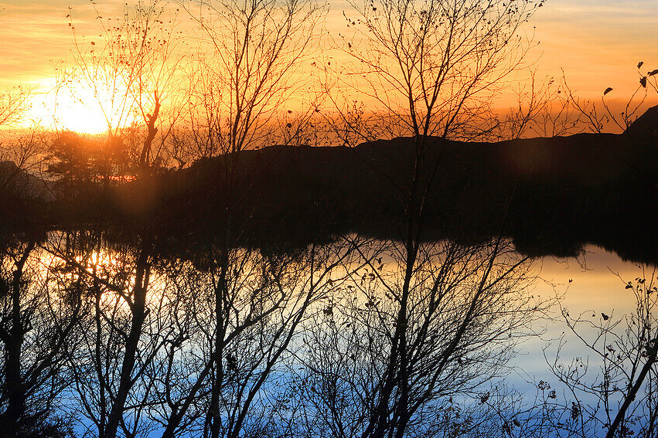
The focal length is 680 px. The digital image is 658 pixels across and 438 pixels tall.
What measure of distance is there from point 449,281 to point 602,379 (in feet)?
18.4

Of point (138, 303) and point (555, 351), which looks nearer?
point (138, 303)

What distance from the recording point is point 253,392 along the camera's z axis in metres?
12.9

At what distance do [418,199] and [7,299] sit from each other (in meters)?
11.5

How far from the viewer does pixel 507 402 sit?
14.9 meters

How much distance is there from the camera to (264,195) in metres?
13.6

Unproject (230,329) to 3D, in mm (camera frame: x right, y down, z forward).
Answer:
(-2237, 2502, 15427)

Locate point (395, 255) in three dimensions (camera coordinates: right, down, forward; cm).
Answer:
(123, 67, 1247)

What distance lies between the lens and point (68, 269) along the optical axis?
43.1 feet

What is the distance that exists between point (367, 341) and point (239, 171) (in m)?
4.40

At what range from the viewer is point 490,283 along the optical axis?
39.3ft

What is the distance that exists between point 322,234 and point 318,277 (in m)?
1.65

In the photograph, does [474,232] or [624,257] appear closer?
[474,232]

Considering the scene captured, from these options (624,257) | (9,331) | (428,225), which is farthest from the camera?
(624,257)

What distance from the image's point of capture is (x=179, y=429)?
522 inches

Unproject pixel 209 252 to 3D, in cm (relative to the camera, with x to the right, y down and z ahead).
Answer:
(-232, 65, 1332)

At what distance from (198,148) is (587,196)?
24.1ft

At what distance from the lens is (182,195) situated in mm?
13089

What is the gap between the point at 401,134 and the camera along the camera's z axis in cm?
1099

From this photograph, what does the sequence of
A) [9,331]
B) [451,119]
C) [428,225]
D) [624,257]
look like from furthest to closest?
[624,257], [9,331], [428,225], [451,119]

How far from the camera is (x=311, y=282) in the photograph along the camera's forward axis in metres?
14.6

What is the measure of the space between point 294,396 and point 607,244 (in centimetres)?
1181

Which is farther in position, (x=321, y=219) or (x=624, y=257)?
(x=624, y=257)
